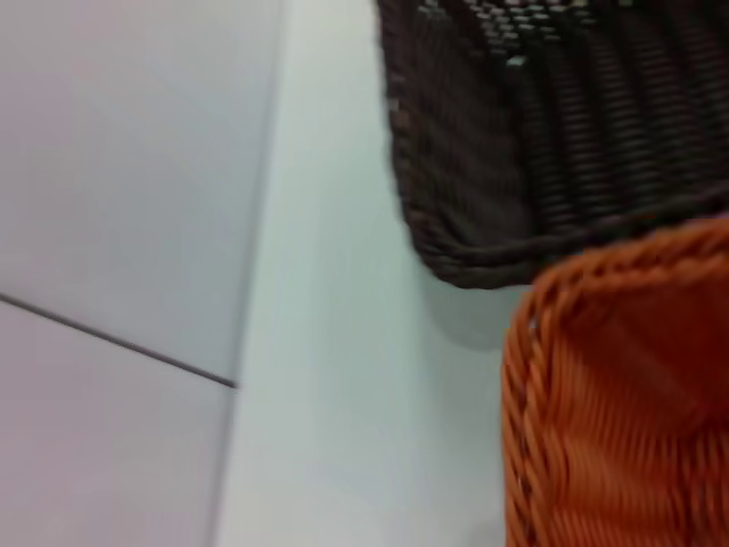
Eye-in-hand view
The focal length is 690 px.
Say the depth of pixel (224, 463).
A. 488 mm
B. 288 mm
A.

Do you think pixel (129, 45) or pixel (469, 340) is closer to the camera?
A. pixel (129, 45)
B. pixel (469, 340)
B.

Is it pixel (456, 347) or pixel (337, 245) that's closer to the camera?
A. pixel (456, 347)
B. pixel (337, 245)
A.

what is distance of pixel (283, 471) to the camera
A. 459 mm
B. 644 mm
A.

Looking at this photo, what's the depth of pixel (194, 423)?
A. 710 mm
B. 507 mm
B.

